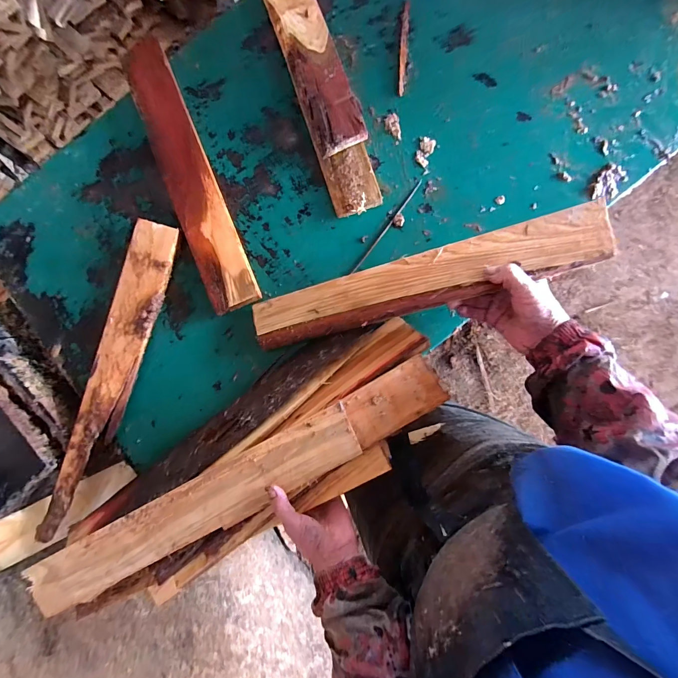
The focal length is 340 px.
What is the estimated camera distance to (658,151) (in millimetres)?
535

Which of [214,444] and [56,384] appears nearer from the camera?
[214,444]

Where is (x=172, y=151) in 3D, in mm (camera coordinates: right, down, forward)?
(-265, -295, 539)

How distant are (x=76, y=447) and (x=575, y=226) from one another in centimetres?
74.9

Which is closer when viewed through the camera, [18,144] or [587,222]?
[587,222]

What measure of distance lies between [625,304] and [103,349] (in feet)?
5.70

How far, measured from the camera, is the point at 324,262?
0.53m

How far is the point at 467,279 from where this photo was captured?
0.43m

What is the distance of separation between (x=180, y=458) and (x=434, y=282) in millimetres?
431

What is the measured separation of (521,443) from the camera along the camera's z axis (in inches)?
19.84

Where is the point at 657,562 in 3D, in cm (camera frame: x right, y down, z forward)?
(17.6, 12.5, 18.6)

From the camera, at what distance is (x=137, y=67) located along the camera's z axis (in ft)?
1.83

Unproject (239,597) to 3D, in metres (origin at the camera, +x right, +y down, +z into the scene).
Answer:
(-0.253, 0.653, 0.810)

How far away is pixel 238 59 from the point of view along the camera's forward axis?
58.8 centimetres

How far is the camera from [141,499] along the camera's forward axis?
0.46 meters

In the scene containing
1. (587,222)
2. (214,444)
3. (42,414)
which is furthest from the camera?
(42,414)

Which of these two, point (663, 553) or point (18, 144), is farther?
point (18, 144)

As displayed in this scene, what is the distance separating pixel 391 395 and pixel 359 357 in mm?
73

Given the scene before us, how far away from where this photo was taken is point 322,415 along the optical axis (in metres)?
0.43

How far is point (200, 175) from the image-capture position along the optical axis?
1.759 ft

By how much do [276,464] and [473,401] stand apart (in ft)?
3.54

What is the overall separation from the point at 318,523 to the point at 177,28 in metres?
1.78

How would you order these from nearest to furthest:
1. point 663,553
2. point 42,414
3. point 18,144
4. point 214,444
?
point 663,553
point 214,444
point 42,414
point 18,144
